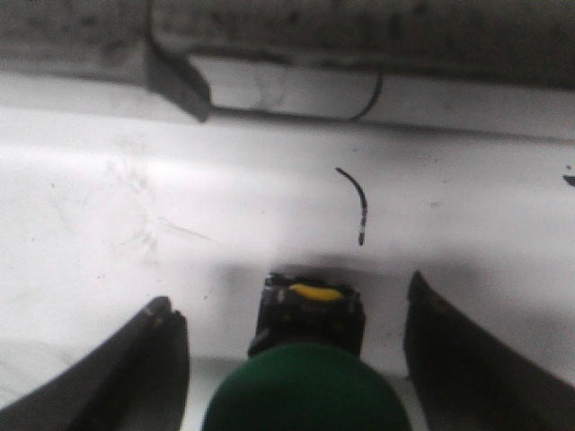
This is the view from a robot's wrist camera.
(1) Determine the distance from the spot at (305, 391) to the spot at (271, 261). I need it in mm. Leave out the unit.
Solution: 76
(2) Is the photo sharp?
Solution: No, it's rather blurry
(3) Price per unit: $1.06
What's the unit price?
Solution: $1.06
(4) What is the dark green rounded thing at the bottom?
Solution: Unclear; a smooth, dark green rounded object
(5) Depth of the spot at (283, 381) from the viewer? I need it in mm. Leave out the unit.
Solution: 79
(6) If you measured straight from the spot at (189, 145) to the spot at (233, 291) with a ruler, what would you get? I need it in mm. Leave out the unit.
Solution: 53
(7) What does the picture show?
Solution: A blurry close view of a whitish surface with dark marks, a black object with a yellow-orange patch, a dark green rounded object between two dark gripper fingers, and a grey bar across the top.
